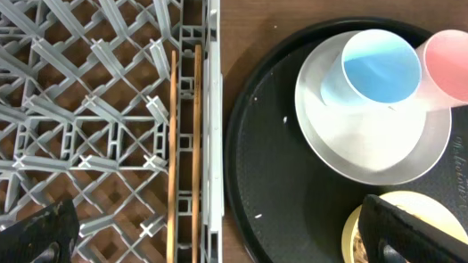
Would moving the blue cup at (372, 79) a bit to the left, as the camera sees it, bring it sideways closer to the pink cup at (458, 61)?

No

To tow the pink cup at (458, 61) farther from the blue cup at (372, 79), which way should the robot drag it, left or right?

Right

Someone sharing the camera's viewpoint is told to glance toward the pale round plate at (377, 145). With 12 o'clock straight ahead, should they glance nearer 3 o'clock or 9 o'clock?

3 o'clock

